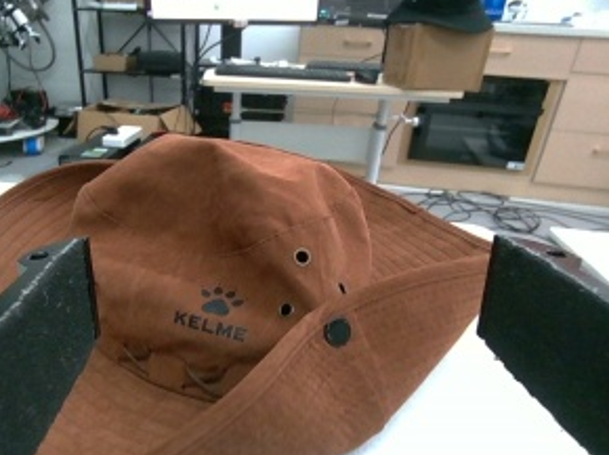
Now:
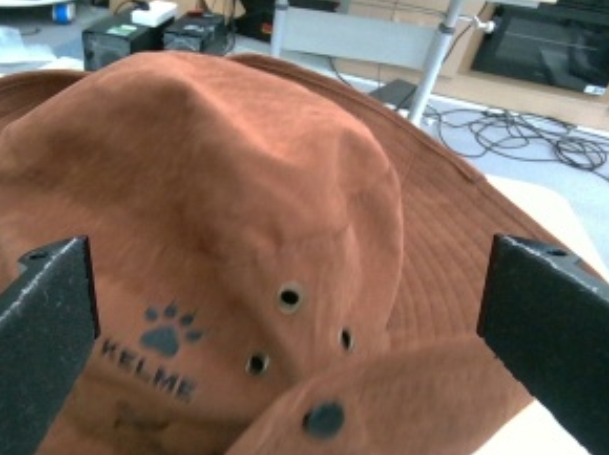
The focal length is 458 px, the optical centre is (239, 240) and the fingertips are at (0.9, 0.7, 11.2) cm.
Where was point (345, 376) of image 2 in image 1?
[346, 299]
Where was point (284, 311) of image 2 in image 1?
[300, 264]
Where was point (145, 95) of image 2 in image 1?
[185, 152]
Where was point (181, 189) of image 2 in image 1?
[214, 212]
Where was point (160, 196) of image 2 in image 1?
[198, 221]
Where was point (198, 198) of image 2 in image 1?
[229, 210]
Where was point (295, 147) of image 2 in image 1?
[289, 173]
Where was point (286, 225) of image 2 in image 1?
[292, 213]
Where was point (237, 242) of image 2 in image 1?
[262, 227]
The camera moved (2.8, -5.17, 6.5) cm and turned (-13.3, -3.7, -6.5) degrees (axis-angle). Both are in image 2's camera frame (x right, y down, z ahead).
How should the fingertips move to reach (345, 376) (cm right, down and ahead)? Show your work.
Same point in image 1: (346, 299)
Lens distortion: small
Corrected for the turn = (346, 299) rotated by (13.3, 3.7, 6.5) degrees = (376, 206)
Disparity in y = 206 - 376 = -170 px
Pixels from centre = 206 - 240 = -34 px
Depth = (focal length * move down - pixels from centre * move ahead) / disparity = (458 * (-5.17) - (-34) * 6.5) / (-170) = (-2367.86 - (-221)) / (-170) = -2146.86 / (-170) = 12.6 cm
Right of the camera = (x - centre x) * depth / focal length = (345 - 239) * 12.6 / 458 = 2.9 cm
Down from the camera = (y - centre y) * depth / focal length = (376 - 240) * 12.6 / 458 = 3.7 cm
From the fingertips = (right, down, depth) - fingertips = (2.9, 3.7, 12.6) - (0.9, 0.7, 11.2) = (2.0, 3.0, 1.4) cm
Would the fingertips close on that exact spot? no
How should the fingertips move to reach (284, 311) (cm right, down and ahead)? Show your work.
Same point in image 1: (300, 264)
Lens distortion: small
Corrected for the turn = (300, 264) rotated by (13.3, 3.7, 6.5) degrees = (334, 165)
Disparity in y = 165 - 311 = -146 px
Pixels from centre = 165 - 240 = -75 px
Depth = (focal length * move down - pixels from centre * move ahead) / disparity = (458 * (-5.17) - (-75) * 6.5) / (-146) = (-2367.86 - (-487.5)) / (-146) = -1880.36 / (-146) = 12.9 cm
Right of the camera = (x - centre x) * depth / focal length = (284 - 239) * 12.9 / 458 = 1.3 cm
Down from the camera = (y - centre y) * depth / focal length = (311 - 240) * 12.9 / 458 = 2.0 cm
From the fingertips = (right, down, depth) - fingertips = (1.3, 2.0, 12.9) - (0.9, 0.7, 11.2) = (0.4, 1.3, 1.7) cm
Would the fingertips close on that exact spot? maybe
